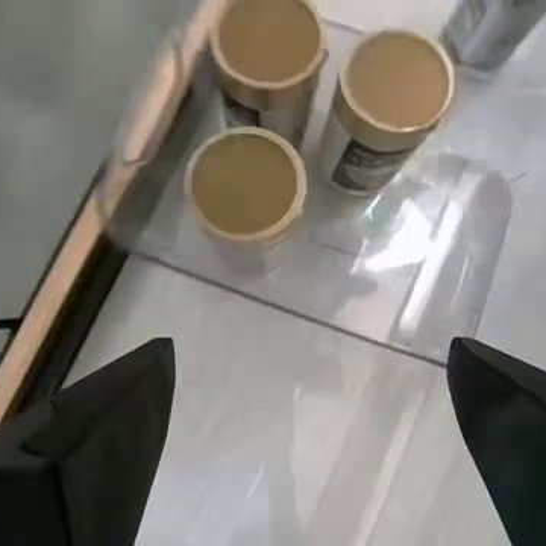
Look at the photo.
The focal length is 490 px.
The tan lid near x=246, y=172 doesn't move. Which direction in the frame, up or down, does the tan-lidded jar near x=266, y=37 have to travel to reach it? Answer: down
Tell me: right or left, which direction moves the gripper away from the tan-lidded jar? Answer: right
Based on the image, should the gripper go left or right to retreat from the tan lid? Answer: right
